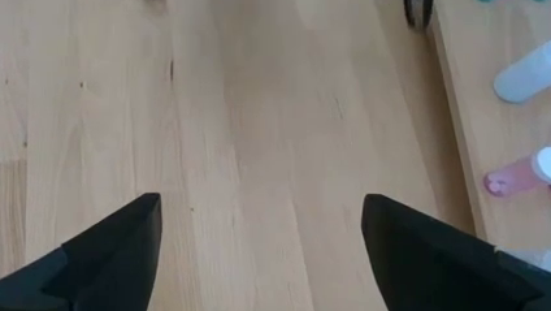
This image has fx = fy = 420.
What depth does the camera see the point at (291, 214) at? About 39.5 cm.
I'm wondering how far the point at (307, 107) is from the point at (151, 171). About 16.8 cm.
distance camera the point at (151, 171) About 37.7 cm.
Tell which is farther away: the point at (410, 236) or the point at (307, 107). The point at (307, 107).
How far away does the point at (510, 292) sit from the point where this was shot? About 6.5 cm.
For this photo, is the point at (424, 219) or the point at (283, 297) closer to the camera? The point at (424, 219).
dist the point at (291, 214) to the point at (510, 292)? About 33.2 cm.
